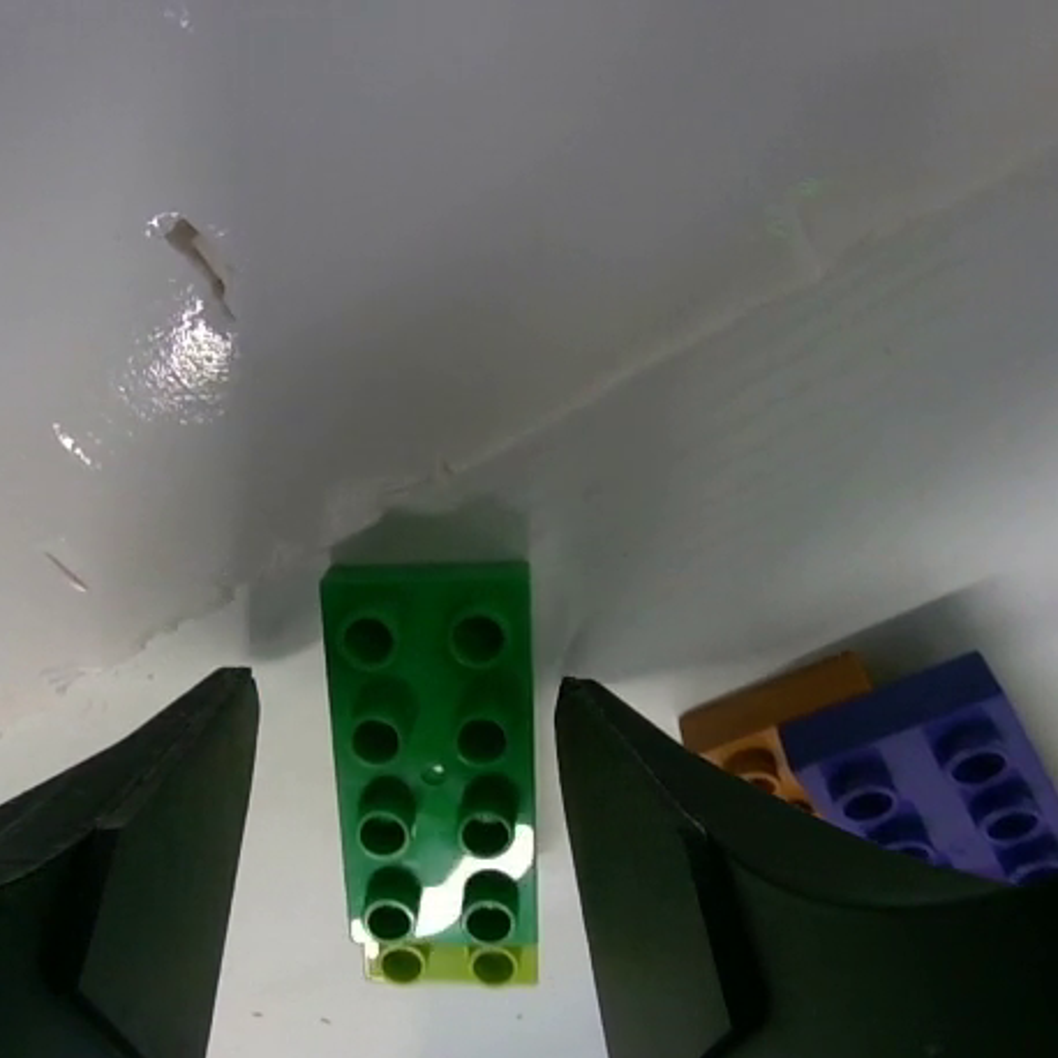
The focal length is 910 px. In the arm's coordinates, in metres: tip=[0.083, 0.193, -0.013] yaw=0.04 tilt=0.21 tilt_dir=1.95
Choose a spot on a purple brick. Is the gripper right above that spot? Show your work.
Purple brick: at (922, 763)
Where the gripper would land: (397, 697)
Offset right in the picture ~ 0.079 m
Offset up in the picture ~ 0.003 m
Picture right, in the arm's axes = (cos(yaw), sin(yaw)) = (cos(0.04), sin(0.04)) = (0.999, 0.040)
Picture up, in the arm's axes = (-sin(yaw), cos(yaw)) = (-0.040, 0.999)
Move = offset right * picture right + offset up * picture up = 0.079 * (0.999, 0.040) + 0.003 * (-0.040, 0.999) = (0.079, 0.006) m
Goal = tip + move = (0.083, 0.193) + (0.079, 0.006) = (0.162, 0.199) m
Distance to move = sqrt(0.079**2 + 0.006**2) = 0.079 m
Lined up (within 0.02 m)? 0.079 >= 0.02, so no
